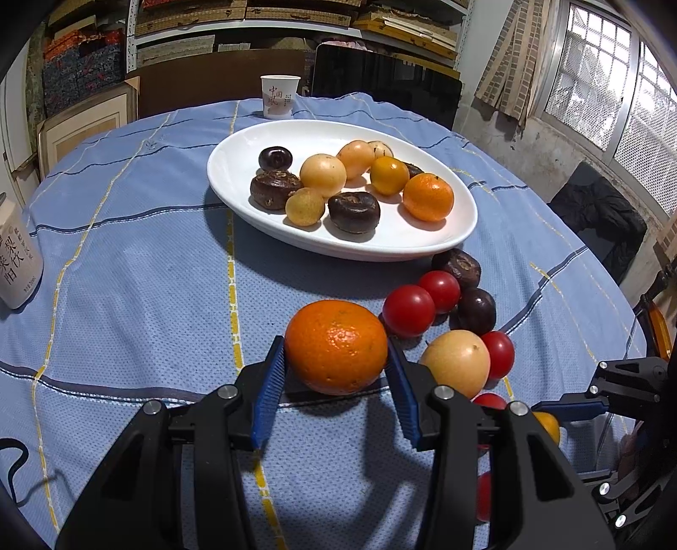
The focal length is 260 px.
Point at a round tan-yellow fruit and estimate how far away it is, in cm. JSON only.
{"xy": [457, 358], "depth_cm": 11.0}
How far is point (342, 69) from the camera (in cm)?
97.8
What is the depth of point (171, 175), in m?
0.233
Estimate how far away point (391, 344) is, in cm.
11.0
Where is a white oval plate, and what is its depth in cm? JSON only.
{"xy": [400, 237], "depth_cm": 20.3}
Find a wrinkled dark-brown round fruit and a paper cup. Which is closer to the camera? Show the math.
Wrinkled dark-brown round fruit: pixel (353, 213), depth ≈ 17.7 cm
Paper cup: pixel (278, 88), depth ≈ 35.5 cm
Depths: 17.7 < 35.5
Answer: wrinkled dark-brown round fruit
